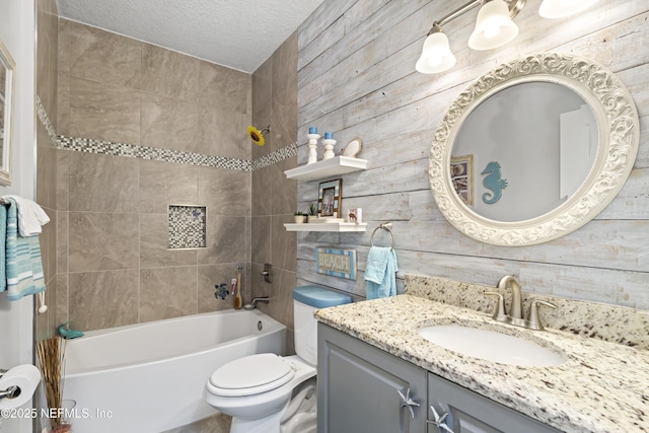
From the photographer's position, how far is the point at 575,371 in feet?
2.17

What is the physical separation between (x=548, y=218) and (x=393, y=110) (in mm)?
847

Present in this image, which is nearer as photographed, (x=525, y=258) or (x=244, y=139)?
(x=525, y=258)

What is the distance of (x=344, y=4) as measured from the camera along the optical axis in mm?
1828

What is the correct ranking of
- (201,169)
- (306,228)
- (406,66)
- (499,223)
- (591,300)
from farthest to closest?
(201,169) → (306,228) → (406,66) → (499,223) → (591,300)

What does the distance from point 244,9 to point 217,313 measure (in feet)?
8.03

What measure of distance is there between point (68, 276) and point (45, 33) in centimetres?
159

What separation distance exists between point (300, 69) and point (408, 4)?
1.02 metres

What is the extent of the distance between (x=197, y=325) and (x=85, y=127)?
1809 millimetres

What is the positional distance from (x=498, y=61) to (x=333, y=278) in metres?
1.38

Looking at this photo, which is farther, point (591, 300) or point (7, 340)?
point (7, 340)

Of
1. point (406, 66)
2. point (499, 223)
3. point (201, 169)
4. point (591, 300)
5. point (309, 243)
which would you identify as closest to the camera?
point (591, 300)

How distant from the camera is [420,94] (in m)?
1.36

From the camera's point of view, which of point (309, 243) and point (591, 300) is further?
point (309, 243)

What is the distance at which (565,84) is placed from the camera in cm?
93

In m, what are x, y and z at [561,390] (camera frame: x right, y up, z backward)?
(0.47, -0.34, -0.58)

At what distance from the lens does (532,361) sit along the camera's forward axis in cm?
89

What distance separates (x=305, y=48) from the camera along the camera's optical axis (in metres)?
2.20

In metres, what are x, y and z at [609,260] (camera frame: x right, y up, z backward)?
(0.82, -0.13, -0.85)

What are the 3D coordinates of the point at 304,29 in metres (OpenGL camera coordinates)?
(-0.15, 1.40, -2.21)

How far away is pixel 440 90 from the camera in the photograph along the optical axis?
4.21 feet

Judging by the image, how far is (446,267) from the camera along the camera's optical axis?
1248 millimetres

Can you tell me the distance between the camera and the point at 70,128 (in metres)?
2.19
